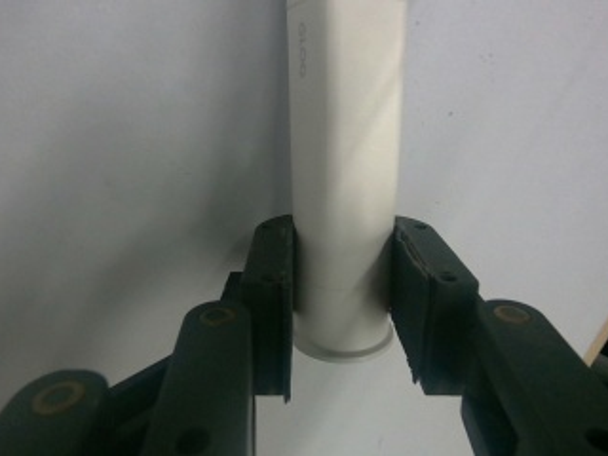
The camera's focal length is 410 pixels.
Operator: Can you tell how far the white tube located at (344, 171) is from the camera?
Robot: about 8.0 centimeters
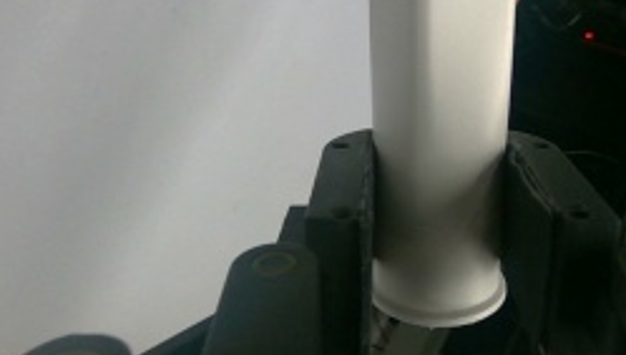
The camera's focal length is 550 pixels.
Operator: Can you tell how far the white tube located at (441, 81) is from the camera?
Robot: about 7.1 centimeters
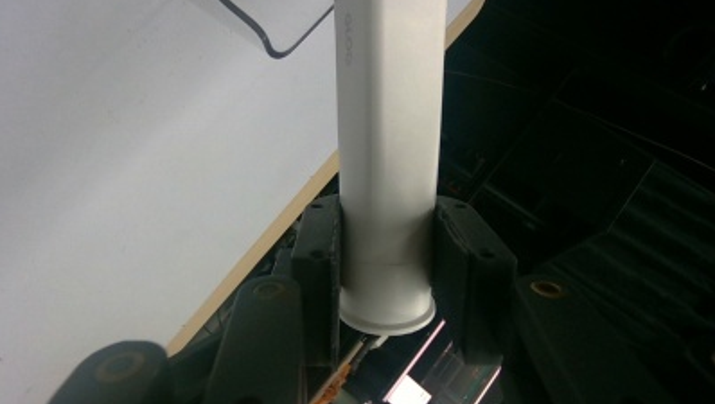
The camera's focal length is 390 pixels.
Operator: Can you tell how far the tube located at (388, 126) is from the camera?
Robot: about 8.1 centimeters
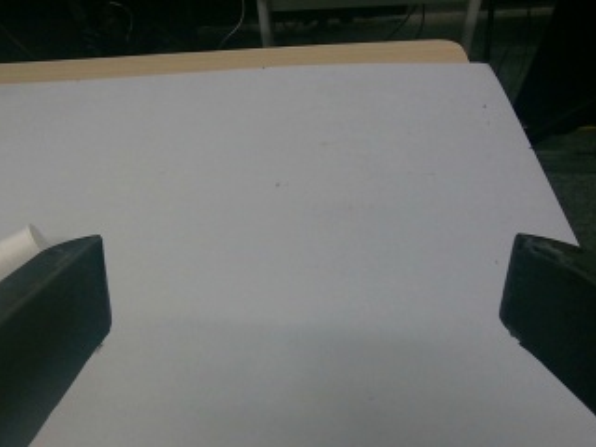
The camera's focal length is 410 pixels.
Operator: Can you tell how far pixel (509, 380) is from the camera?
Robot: about 18.1 centimeters
